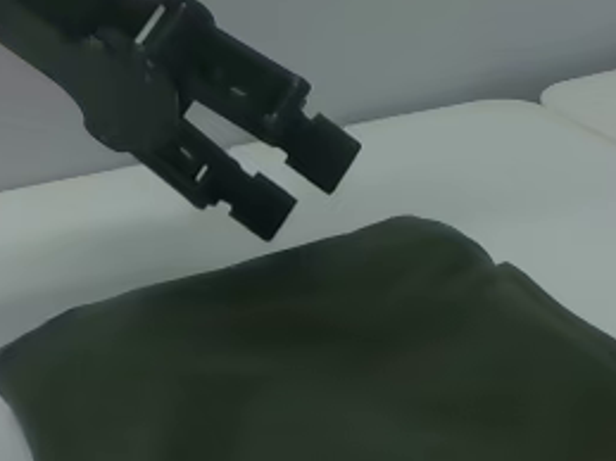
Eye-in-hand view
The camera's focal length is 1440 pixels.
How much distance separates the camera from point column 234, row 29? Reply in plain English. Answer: In this image, the depth of point column 234, row 29 is roughly 76.5 centimeters.
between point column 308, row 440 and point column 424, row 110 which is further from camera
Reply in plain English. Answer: Between point column 308, row 440 and point column 424, row 110, the more distant from the lens is point column 424, row 110.
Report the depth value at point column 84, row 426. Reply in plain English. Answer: The range from the camera to point column 84, row 426 is 50.4 centimeters.
